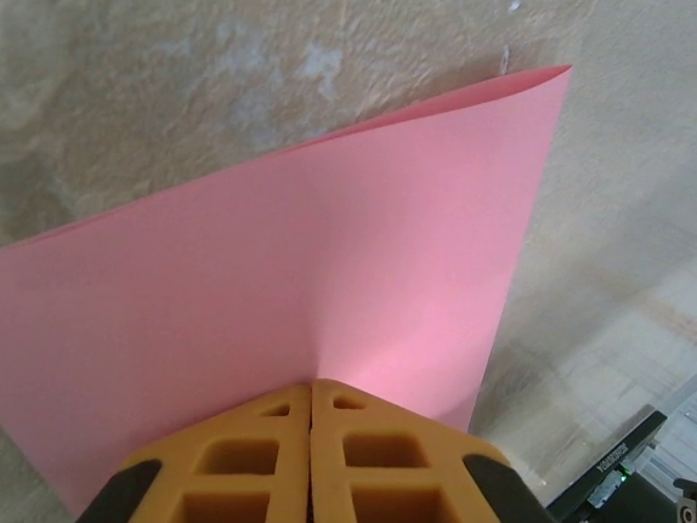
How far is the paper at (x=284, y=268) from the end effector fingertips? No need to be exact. around 0.04 m
